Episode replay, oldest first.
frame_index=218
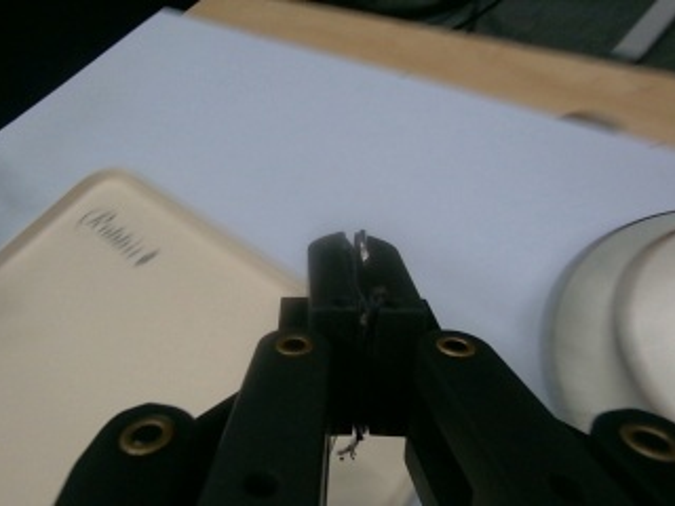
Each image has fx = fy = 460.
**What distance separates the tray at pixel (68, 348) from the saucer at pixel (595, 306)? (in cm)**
33.5 centimeters

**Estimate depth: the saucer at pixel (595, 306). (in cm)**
23.8 centimeters

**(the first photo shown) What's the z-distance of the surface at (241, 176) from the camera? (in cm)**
38.5 centimeters

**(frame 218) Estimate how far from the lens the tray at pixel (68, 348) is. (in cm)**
31.6 centimeters

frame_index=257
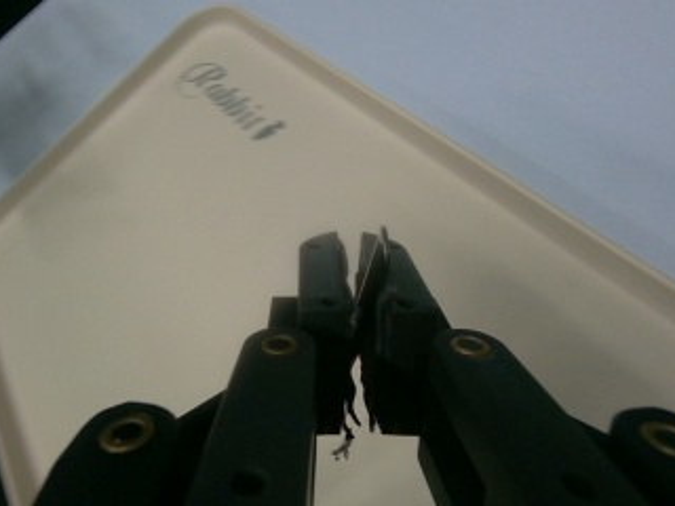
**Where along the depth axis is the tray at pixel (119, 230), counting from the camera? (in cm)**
27.2 centimeters

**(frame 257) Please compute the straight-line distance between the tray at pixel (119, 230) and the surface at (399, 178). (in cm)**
17.3 centimeters

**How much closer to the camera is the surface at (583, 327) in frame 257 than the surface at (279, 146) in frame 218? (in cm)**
21.9 centimeters

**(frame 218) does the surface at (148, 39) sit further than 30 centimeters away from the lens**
yes

